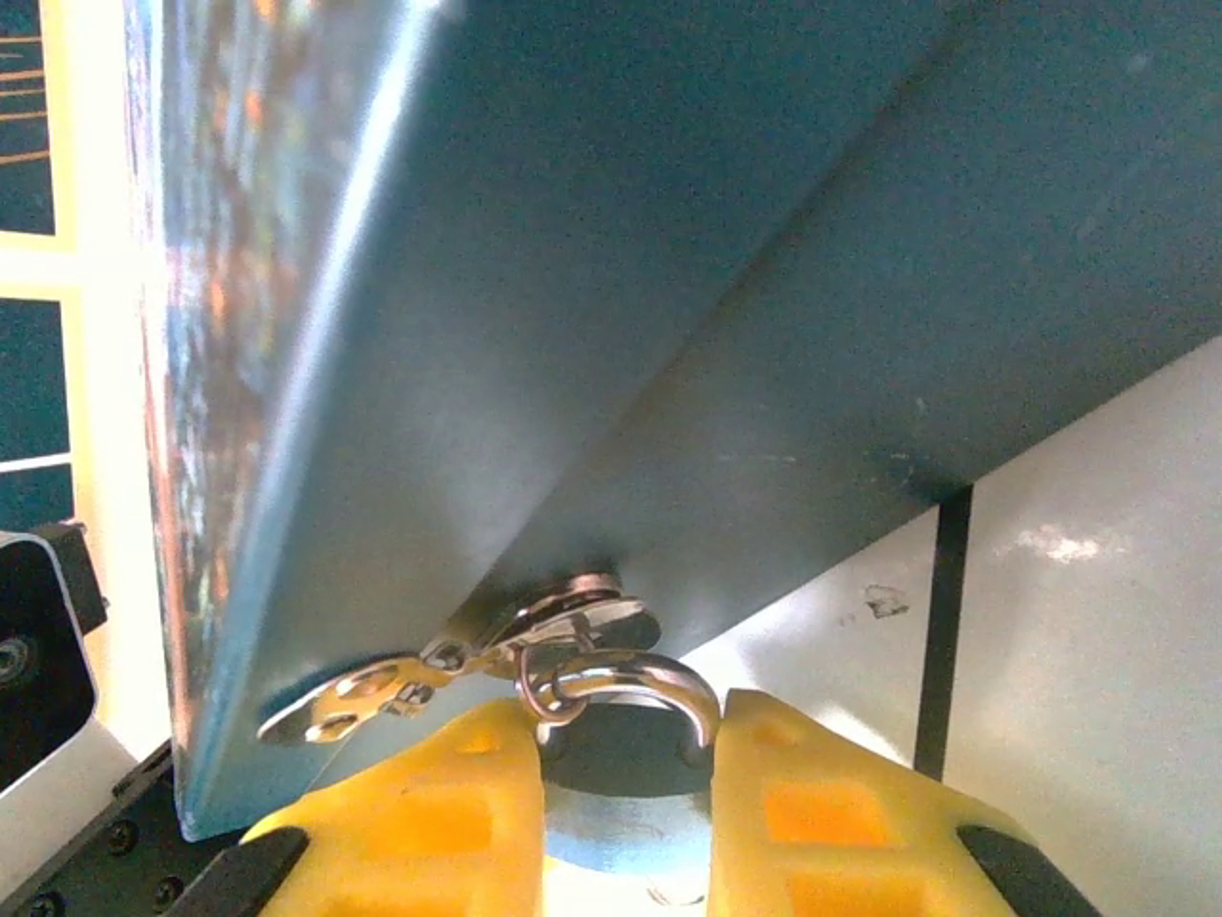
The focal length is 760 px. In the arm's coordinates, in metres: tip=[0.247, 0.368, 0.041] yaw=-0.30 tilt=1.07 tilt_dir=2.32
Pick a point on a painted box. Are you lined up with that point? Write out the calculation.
Painted box: at (764, 287)
Where the gripper would land, going straight down: (797, 700)
Gap right in the picture ≈ 0.043 m (measured in the arm's xy plane; from this camera angle, the point appears left of the landing spot)
Gap up in the picture ≈ 0.046 m
Picture right, in the arm's axes = (cos(yaw), sin(yaw)) = (cos(-0.30), sin(-0.30)) = (0.955, -0.296)
Picture up, in the arm's axes = (-sin(yaw), cos(yaw)) = (0.296, 0.955)
Move = gap right × picture right + gap up × picture up = 0.043 × (0.955, -0.296) + 0.046 × (0.296, 0.955) = (0.055, 0.031) m
Goal = tip + move = (0.247, 0.368) + (0.055, 0.031) = (0.302, 0.399) m
Distance to move = √(0.055² + 0.031²) = 0.063 m
Lined up (within 0.02 m)? 0.063 ≥ 0.02, so no
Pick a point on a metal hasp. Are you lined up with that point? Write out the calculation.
Metal hasp: at (375, 700)
Where the gripper would land, going straight down: (797, 700)
Gap right in the picture ≈ -0.008 m
Gap up in the picture ≈ 0.009 m
Picture right, in the arm's axes = (cos(yaw), sin(yaw)) = (cos(-0.30), sin(-0.30)) = (0.955, -0.296)
Picture up, in the arm's axes = (-sin(yaw), cos(yaw)) = (0.296, 0.955)
Move = gap right × picture right + gap up × picture up = -0.008 × (0.955, -0.296) + 0.009 × (0.296, 0.955) = (-0.005, 0.011) m
Goal = tip + move = (0.247, 0.368) + (-0.005, 0.011) = (0.242, 0.379) m
Distance to move = √((-0.005)² + 0.011²) = 0.012 m
Lined up (within 0.02 m)? 0.012 < 0.02, so yes
